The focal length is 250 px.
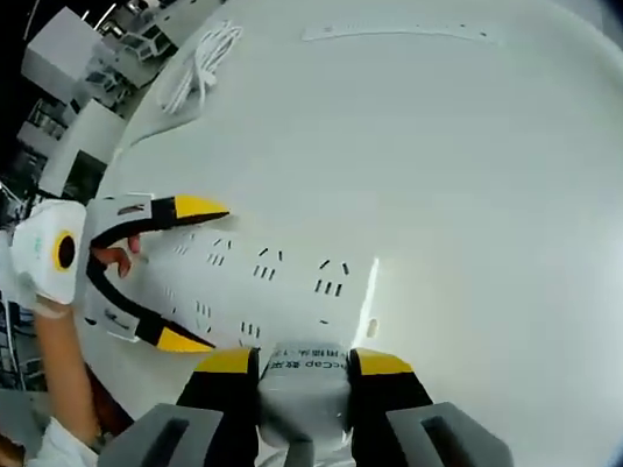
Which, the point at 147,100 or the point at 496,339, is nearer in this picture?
the point at 496,339

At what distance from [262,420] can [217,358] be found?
0.032 metres

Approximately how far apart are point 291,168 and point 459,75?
0.208 meters

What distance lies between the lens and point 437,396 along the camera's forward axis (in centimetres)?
12.4

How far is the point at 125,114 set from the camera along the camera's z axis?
7.600ft

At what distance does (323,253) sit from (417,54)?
0.836ft

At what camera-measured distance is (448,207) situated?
0.522ft

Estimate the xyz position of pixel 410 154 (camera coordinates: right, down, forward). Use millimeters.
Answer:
(80, -64, 180)

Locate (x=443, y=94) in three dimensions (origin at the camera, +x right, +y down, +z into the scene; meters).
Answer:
(0.127, -0.135, 0.185)

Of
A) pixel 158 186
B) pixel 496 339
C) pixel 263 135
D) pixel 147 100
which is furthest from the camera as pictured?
pixel 147 100

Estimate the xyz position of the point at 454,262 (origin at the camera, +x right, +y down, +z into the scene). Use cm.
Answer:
(9.8, 1.9, 14.8)

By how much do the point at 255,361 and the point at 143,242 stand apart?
221 millimetres

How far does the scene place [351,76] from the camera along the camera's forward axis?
0.225 metres

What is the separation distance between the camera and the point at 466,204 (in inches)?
6.10

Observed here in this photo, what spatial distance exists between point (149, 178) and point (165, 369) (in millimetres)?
259

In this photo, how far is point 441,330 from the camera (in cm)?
13.8

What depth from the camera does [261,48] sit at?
1.011ft

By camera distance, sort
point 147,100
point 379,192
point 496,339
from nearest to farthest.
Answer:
1. point 496,339
2. point 379,192
3. point 147,100

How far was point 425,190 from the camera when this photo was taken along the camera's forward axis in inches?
6.63

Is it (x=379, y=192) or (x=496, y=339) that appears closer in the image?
(x=496, y=339)

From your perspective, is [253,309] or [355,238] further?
[355,238]

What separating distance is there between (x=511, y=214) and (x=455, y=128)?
0.283ft

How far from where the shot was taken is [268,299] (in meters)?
0.152
